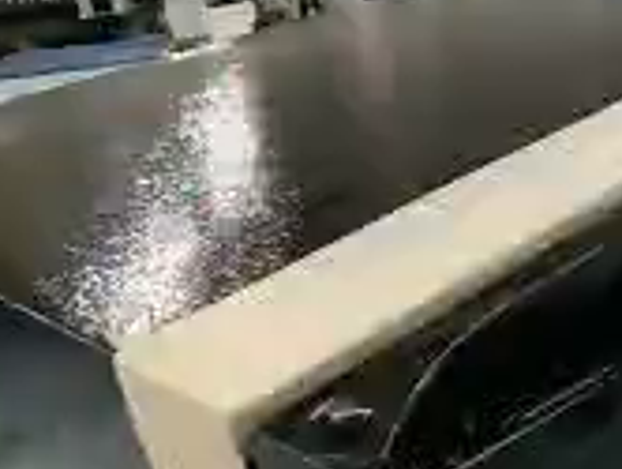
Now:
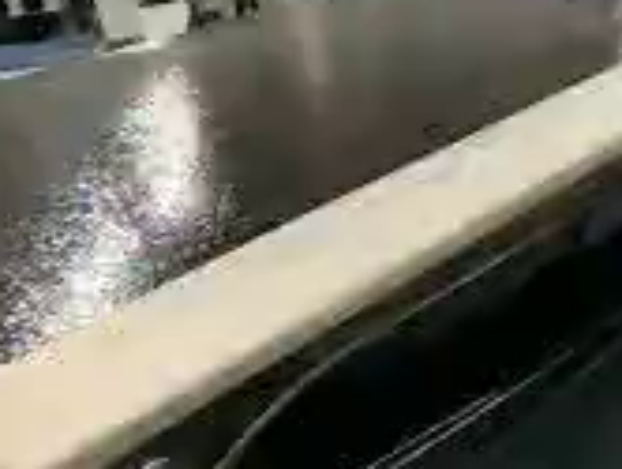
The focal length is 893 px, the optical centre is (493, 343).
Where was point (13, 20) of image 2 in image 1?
[83, 22]
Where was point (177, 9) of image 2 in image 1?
[244, 10]
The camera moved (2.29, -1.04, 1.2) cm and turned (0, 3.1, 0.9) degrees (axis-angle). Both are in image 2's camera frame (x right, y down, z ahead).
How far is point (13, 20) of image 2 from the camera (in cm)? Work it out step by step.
Match in image 1: (83, 22)
Lens distortion: small
With the camera's turn undone = (83, 22) rotated by (0, -3.1, -0.9) degrees = (18, 20)
Disparity in x = 18 - 13 = 5 px, too small to triangulate
Estimated depth ≈ 539.1 cm
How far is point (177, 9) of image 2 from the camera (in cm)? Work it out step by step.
Match in image 1: (244, 10)
Lens distortion: small
With the camera's turn undone = (244, 10) rotated by (0, -3.1, -0.9) degrees = (186, 9)
Disparity in x = 186 - 177 = 9 px, too small to triangulate
Estimated depth ≈ 276.5 cm
